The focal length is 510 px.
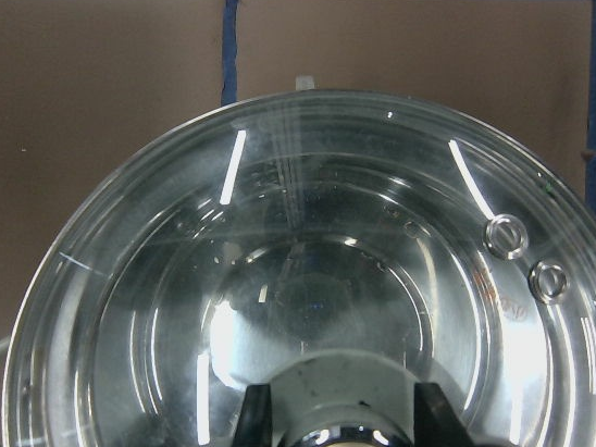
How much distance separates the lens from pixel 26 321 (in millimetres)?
184

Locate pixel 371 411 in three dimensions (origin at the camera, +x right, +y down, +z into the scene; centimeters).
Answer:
(2.1, 5.5, 14.6)

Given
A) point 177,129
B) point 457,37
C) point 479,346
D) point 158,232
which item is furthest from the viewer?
point 457,37

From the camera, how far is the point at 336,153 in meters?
0.211

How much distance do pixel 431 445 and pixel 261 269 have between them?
0.527 ft

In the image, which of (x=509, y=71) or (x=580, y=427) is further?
(x=509, y=71)

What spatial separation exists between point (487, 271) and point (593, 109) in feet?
0.552

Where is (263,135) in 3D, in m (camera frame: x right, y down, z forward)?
(-0.014, -0.035, 0.202)

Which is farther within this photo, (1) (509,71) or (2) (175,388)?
(1) (509,71)

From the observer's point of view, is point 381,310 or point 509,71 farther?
point 509,71

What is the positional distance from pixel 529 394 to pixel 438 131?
12.7 centimetres

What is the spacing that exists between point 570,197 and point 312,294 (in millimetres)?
142

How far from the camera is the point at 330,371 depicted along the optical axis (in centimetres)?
16.0

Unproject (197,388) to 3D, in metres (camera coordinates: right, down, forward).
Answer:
(-0.054, 0.089, 0.271)

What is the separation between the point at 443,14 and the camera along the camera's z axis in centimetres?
32.8

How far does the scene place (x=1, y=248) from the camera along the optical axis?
335mm

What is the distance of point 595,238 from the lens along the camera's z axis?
189 millimetres

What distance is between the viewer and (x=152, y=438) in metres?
0.237

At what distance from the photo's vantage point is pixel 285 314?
28.6cm

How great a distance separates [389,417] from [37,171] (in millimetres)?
285

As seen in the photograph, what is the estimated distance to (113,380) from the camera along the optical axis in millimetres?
219

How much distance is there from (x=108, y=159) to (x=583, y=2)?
32.6cm

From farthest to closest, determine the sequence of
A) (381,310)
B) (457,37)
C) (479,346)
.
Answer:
(457,37)
(381,310)
(479,346)
